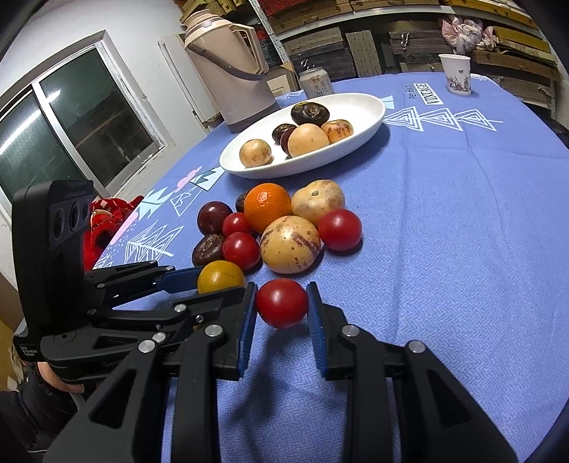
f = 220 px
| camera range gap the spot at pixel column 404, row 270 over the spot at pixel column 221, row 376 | 66 millimeters |
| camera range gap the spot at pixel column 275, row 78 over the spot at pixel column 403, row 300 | 1076 millimeters |
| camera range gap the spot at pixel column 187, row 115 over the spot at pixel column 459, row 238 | 1219 millimeters |
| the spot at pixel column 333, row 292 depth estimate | 140 millimeters |
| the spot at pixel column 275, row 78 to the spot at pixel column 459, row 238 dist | 1475 millimeters |
